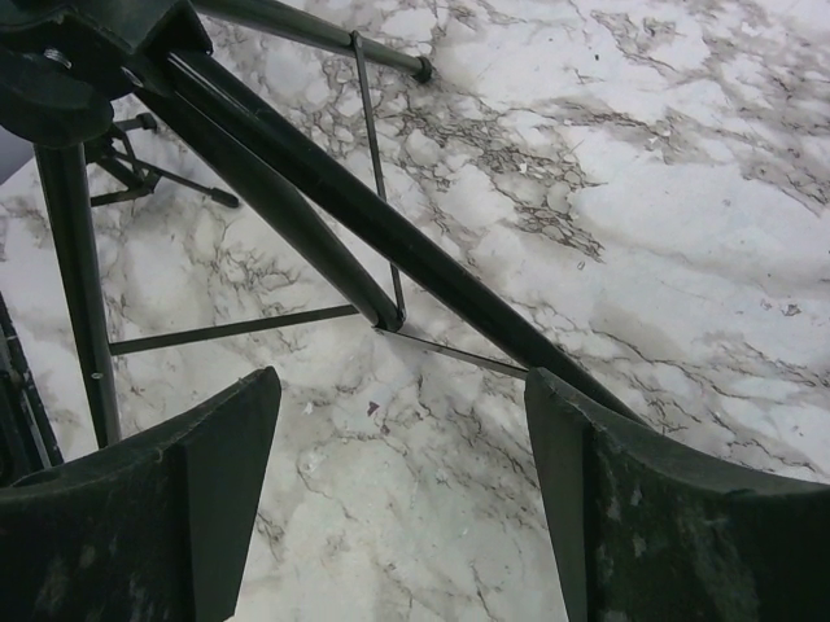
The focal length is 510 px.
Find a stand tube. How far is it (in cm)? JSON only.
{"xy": [202, 83], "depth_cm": 12.6}
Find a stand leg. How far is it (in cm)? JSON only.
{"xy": [61, 167], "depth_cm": 15.7}
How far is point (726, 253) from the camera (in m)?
0.293
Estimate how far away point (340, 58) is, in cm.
46.7
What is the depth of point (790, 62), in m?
0.327
